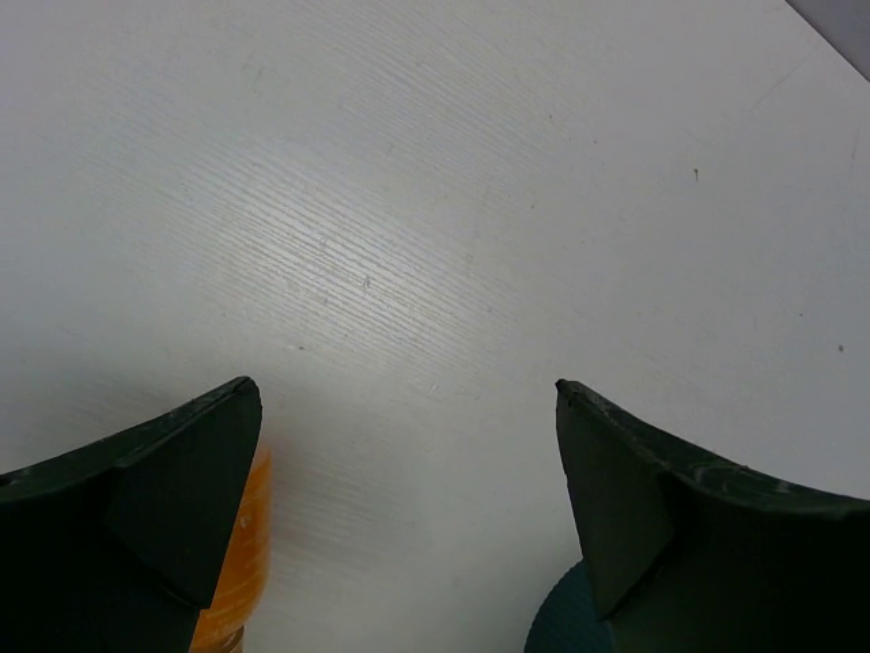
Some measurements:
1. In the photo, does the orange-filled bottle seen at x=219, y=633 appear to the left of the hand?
Yes.
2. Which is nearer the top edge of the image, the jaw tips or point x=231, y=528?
The jaw tips.
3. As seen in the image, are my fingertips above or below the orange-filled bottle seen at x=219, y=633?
Above.
